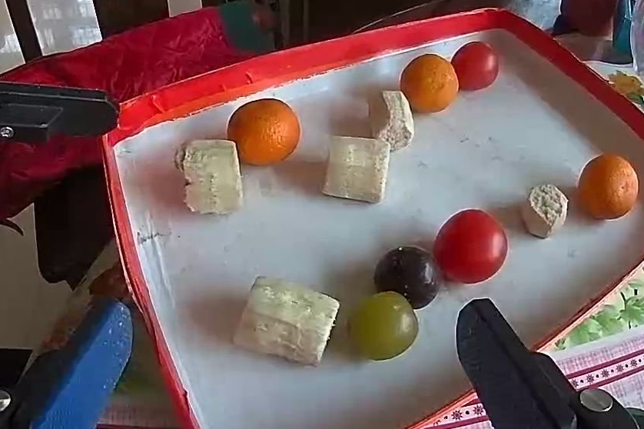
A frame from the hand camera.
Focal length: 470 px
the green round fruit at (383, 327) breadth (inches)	1.0
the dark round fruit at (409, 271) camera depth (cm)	18.0
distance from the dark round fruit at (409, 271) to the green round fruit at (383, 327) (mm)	26
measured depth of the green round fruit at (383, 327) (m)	0.165
